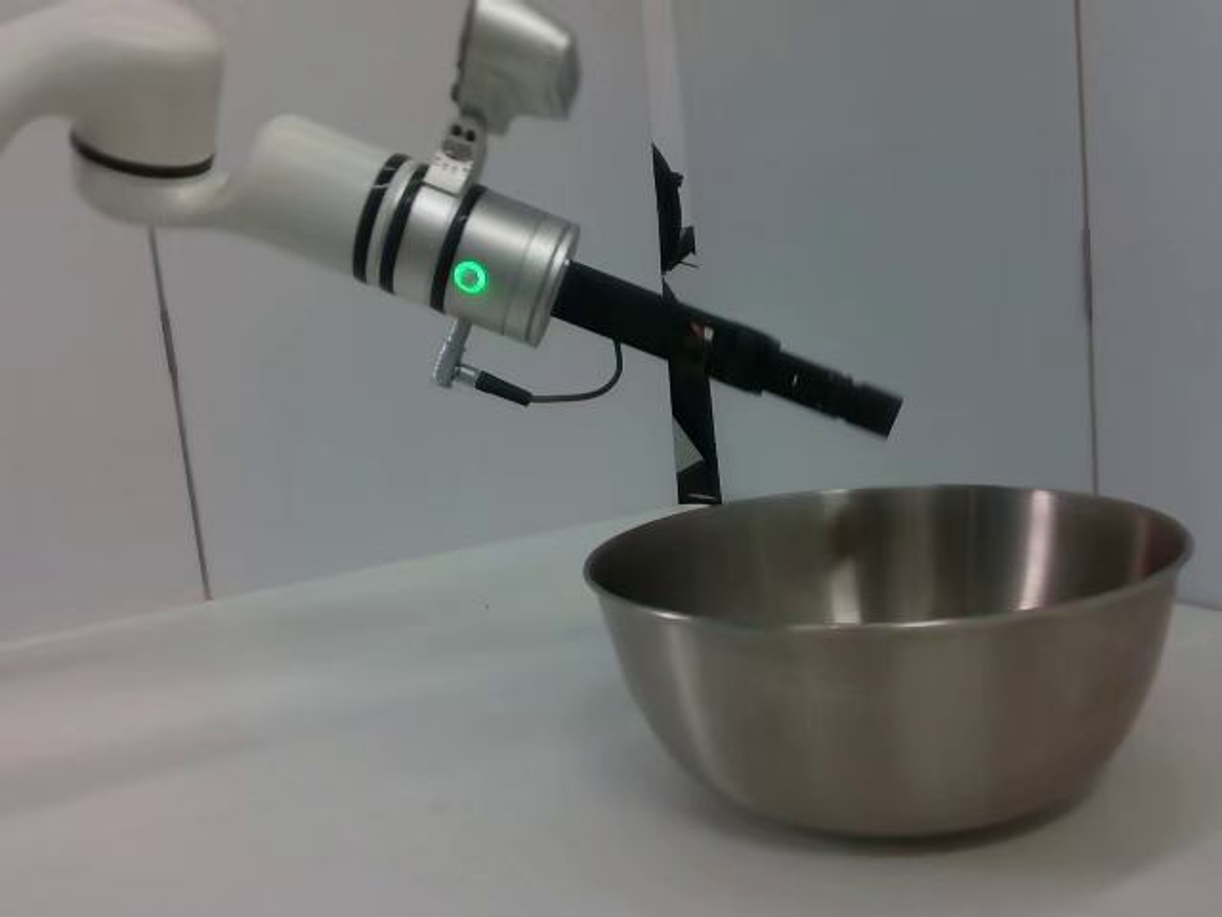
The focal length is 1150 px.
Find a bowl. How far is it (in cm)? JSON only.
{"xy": [902, 660], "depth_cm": 34.4}
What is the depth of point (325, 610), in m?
0.774
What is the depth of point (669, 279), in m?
1.005
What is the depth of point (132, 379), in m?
0.786
